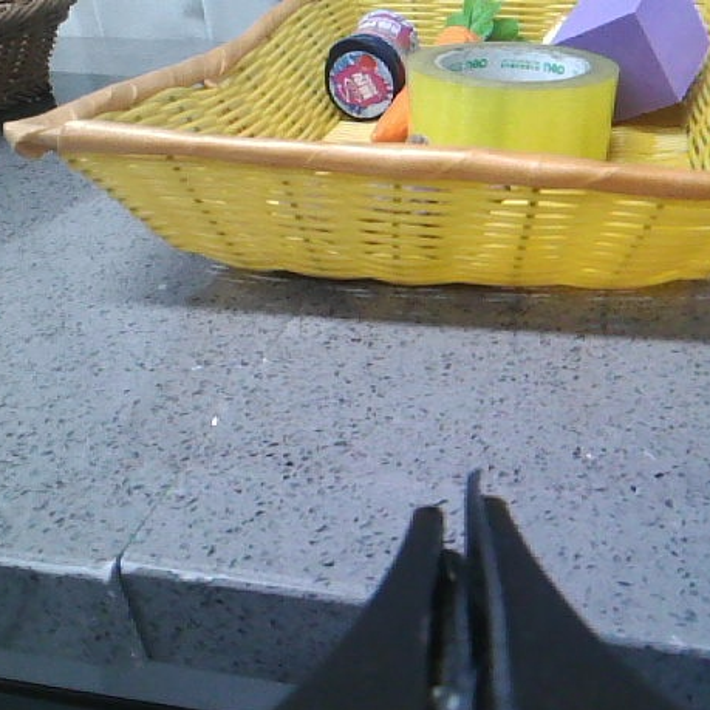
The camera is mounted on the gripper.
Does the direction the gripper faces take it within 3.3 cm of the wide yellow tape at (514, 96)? no
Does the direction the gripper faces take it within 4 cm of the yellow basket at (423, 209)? yes
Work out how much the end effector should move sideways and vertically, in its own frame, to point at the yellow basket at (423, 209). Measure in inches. Go 0.5 in to the left and 1.0 in up.
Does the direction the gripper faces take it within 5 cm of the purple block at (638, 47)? no
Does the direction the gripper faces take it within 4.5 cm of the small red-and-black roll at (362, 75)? no
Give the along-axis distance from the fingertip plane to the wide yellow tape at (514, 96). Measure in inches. The wide yellow tape at (514, 96): 11.0 in.
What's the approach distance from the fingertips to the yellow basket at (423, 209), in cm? Around 16.6 cm to go.
